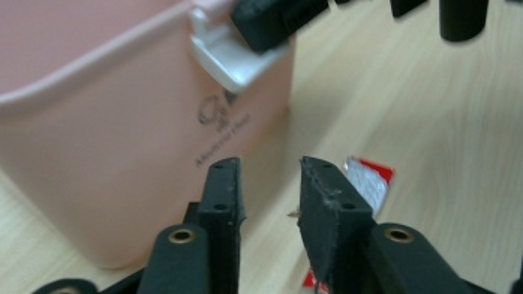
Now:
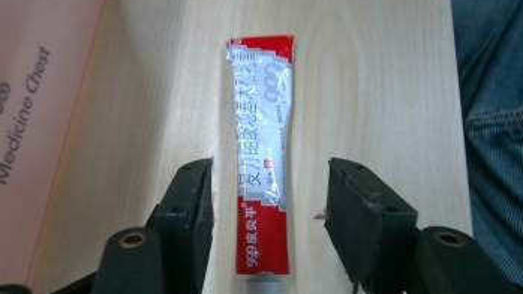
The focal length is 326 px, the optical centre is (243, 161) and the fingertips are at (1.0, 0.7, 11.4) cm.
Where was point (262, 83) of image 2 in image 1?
[364, 187]
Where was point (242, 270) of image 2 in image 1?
[306, 284]
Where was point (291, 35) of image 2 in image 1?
[393, 168]
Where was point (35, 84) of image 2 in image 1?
[236, 130]
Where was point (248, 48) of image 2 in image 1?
[361, 164]
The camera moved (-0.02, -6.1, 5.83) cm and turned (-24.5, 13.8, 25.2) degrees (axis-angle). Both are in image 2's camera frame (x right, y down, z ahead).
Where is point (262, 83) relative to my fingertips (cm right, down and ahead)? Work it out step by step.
Same point in image 1: (364, 187)
Lens distortion: small
With the camera's turn undone = (364, 187) rotated by (24.5, -13.8, -25.2) degrees = (257, 9)
Parallax in y = 9 - 83 = -74 px
Pixels from centre = 9 - 161 = -152 px
Depth = (focal length × move down - pixels from centre × move ahead) / parallax = (326 × (-6.1) - (-152) × 5.83) / (-74) = (-1988.6 - (-886.16)) / (-74) = -1102.44 / (-74) = 14.9 cm
Right of the camera = (x - centre x) × depth / focal length = (262 - 243) × 14.9 / 326 = 0.9 cm
Down from the camera = (y - centre y) × depth / focal length = (83 - 161) × 14.9 / 326 = -3.6 cm
Offset = (right, down, depth) - fingertips = (0.9, -3.6, 14.9) - (1.0, 0.7, 11.4) = (-0.1, -4.3, 3.5) cm
If I closed now, would that point be between the fingertips? no
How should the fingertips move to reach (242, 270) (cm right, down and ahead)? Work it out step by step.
Same point in image 1: (306, 284)
Lens distortion: small
With the camera's turn undone = (306, 284) rotated by (24.5, -13.8, -25.2) degrees = (240, 123)
Parallax in y = 123 - 270 = -147 px
Pixels from centre = 123 - 161 = -38 px
Depth = (focal length × move down - pixels from centre × move ahead) / parallax = (326 × (-6.1) - (-38) × 5.83) / (-147) = (-1988.6 - (-221.54)) / (-147) = -1767.06 / (-147) = 12.0 cm
Right of the camera = (x - centre x) × depth / focal length = (242 - 243) × 12.0 / 326 = 0.0 cm
Down from the camera = (y - centre y) × depth / focal length = (270 - 161) × 12.0 / 326 = 4.0 cm
Offset = (right, down, depth) - fingertips = (0.0, 4.0, 12.0) - (1.0, 0.7, 11.4) = (-1.0, 3.3, 0.6) cm
If I closed now, would that point be between the fingertips? no
